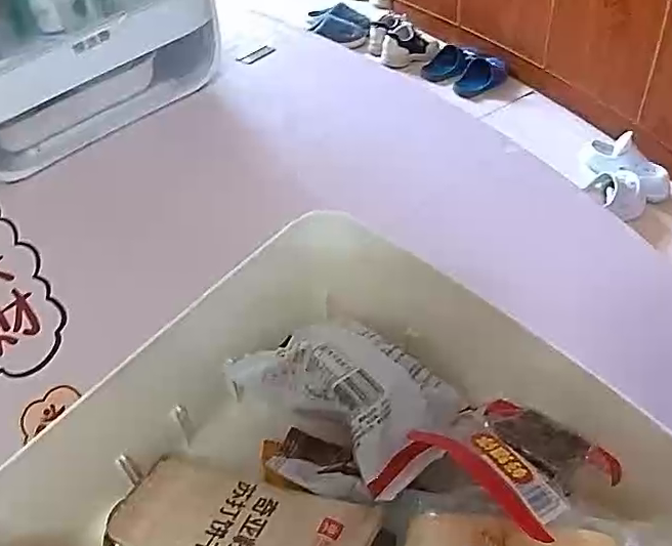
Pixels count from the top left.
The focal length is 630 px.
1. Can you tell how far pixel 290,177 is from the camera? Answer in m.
0.479 m
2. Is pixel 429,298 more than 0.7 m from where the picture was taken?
No
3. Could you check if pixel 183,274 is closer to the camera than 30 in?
Yes
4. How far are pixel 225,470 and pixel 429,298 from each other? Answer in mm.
138 mm
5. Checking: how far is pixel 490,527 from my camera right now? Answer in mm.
235 mm
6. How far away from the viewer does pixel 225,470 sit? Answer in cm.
31.4 cm
